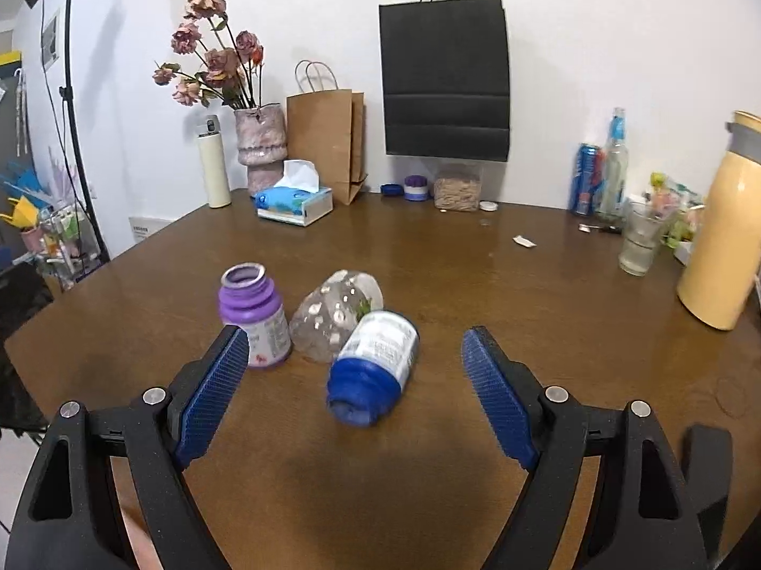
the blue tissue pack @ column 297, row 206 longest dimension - 16.7 centimetres
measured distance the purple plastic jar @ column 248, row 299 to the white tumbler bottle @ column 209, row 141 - 58.9 centimetres
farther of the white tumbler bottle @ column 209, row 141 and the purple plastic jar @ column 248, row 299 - the white tumbler bottle
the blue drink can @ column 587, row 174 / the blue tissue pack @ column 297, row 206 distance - 63.6 centimetres
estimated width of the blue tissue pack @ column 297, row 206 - 7.5 centimetres
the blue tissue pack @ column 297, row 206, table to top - 6.0 centimetres
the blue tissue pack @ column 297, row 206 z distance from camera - 63.1 centimetres
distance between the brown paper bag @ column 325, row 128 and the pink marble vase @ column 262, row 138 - 16.3 centimetres
